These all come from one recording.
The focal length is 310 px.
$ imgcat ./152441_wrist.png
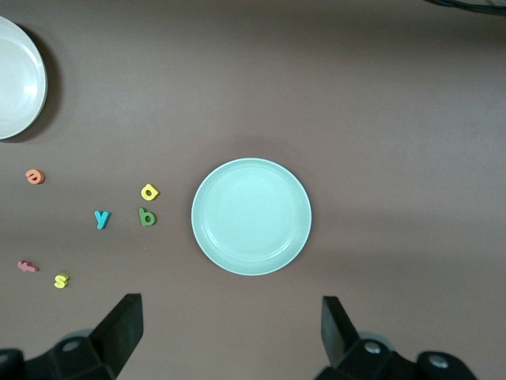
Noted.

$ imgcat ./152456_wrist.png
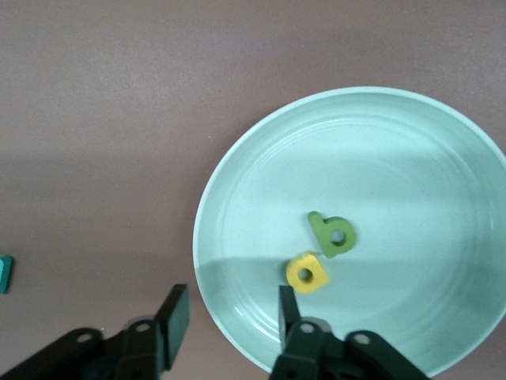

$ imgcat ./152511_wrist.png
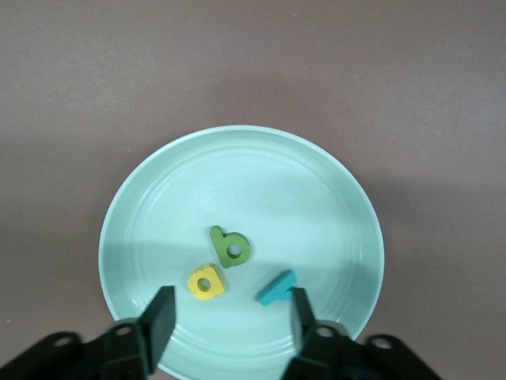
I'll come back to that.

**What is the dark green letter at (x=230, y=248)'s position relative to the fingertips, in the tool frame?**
7 millimetres left, 9 millimetres up, 68 millimetres forward.

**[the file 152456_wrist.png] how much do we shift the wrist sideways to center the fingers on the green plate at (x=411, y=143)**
105 millimetres right.

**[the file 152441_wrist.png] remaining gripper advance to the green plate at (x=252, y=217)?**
362 millimetres.

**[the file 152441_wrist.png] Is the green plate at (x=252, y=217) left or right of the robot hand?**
Right.

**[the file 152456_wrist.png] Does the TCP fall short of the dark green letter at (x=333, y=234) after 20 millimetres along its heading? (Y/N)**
Y.

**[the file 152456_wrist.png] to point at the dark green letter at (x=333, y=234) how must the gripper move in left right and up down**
63 millimetres right, 27 millimetres up.

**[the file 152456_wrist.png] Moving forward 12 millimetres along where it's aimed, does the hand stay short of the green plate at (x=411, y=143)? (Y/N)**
Y.

